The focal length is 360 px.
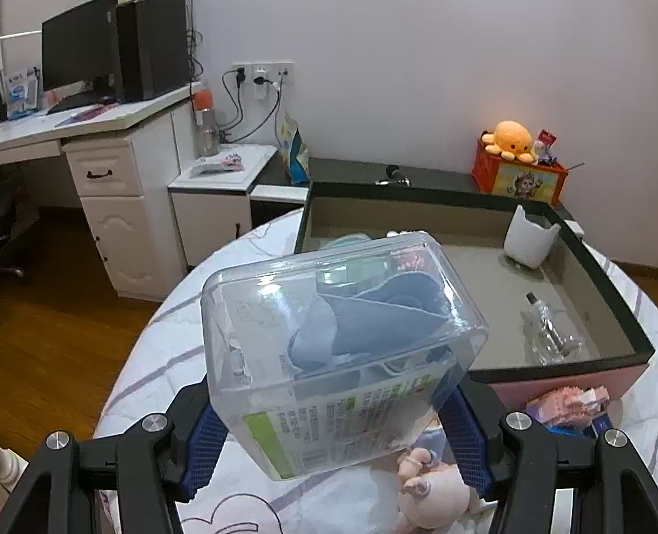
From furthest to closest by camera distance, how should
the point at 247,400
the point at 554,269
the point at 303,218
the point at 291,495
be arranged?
1. the point at 554,269
2. the point at 303,218
3. the point at 291,495
4. the point at 247,400

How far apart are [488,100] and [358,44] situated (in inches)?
21.08

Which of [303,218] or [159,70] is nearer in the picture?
[303,218]

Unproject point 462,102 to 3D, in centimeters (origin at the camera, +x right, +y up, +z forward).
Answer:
(50.6, 62.4, 118.7)

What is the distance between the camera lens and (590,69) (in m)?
0.979

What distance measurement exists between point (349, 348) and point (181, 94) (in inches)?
51.83

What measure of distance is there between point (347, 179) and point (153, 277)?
79.0 centimetres

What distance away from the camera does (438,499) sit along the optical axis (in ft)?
0.484

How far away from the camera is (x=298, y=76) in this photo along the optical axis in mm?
1208

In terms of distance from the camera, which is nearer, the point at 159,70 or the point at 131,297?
the point at 159,70

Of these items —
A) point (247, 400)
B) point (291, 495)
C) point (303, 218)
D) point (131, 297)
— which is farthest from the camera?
point (131, 297)

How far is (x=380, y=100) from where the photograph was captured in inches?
48.39

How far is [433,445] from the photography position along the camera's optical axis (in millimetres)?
166

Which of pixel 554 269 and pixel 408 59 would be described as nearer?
pixel 554 269

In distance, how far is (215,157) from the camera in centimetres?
124.0

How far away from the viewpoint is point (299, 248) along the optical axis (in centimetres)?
28.3

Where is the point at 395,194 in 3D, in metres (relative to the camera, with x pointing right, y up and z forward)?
(0.070, 0.077, 0.368)

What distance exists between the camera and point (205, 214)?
1.173 meters

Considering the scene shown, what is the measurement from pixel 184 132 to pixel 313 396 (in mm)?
1330

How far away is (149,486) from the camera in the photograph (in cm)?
5.4

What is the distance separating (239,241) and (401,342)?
0.329 m

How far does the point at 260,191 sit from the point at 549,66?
120.8cm

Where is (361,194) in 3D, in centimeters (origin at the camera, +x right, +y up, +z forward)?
(3.4, 7.7, 36.9)
